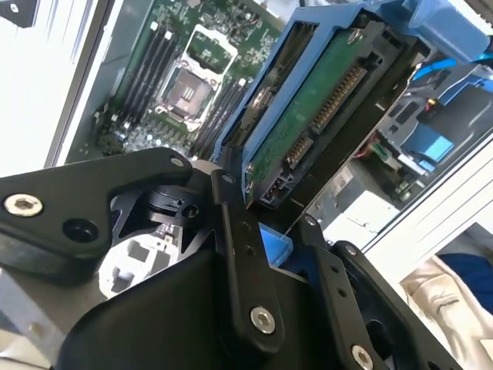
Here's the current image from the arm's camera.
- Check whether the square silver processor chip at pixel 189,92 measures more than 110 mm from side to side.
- no
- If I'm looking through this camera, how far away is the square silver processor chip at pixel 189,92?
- 46.3 cm
